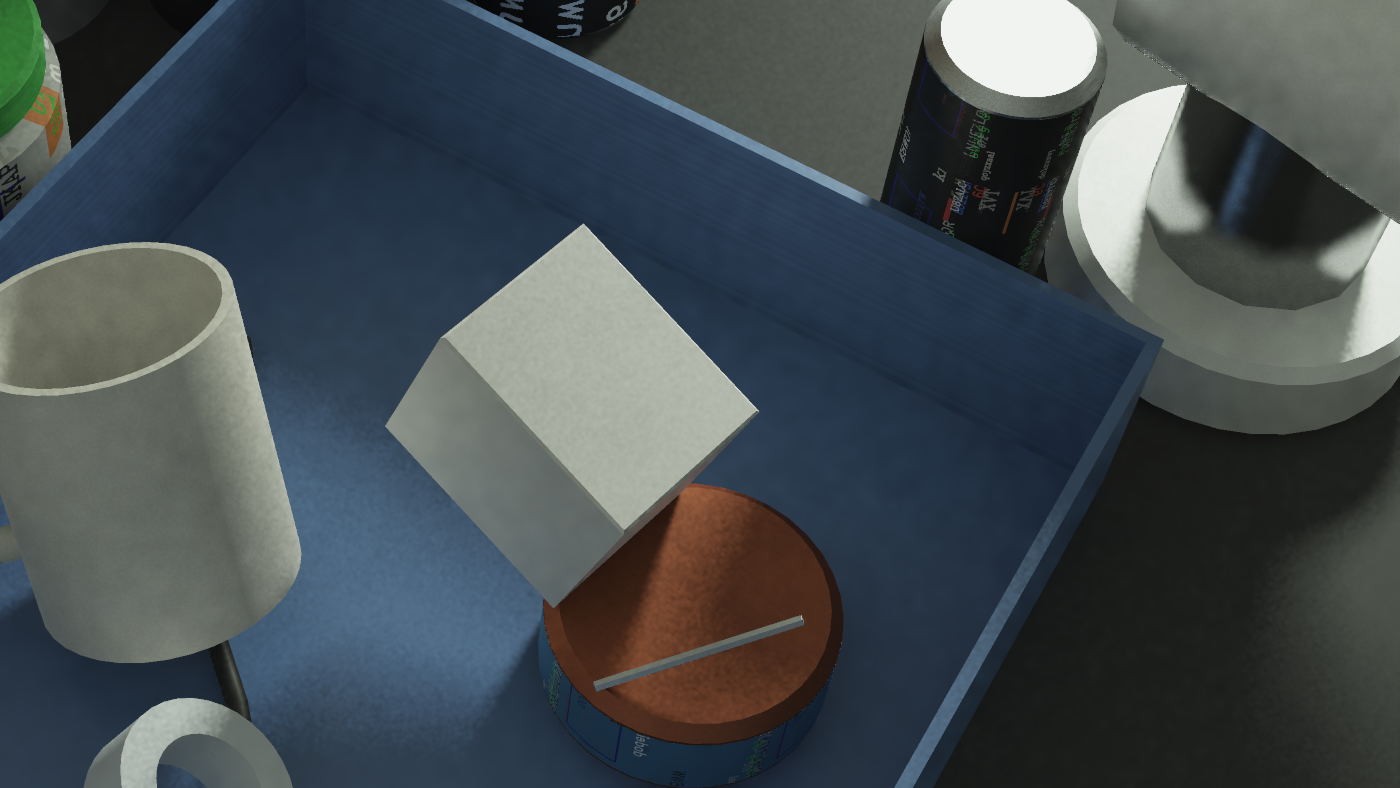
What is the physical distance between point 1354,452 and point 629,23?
11.39 inches

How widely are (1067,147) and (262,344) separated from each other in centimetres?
25.6

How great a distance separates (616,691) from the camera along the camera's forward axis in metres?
0.676

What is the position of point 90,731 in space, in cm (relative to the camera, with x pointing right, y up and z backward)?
(-17.0, -9.4, -69.1)

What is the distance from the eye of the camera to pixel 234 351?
2.124ft

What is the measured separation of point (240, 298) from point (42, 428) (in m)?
0.164

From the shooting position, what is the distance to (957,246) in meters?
0.734

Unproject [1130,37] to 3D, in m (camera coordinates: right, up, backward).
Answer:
(0.128, 0.106, -0.736)

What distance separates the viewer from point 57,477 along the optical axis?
63.4cm

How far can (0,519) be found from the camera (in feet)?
2.385

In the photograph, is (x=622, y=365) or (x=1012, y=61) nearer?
(x=622, y=365)

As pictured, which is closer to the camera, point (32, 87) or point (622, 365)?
point (622, 365)

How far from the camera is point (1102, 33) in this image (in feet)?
2.948

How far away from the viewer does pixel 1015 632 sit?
2.387 ft

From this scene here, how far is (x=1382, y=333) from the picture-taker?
0.784m

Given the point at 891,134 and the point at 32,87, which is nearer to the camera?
the point at 32,87

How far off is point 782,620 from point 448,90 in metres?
0.219
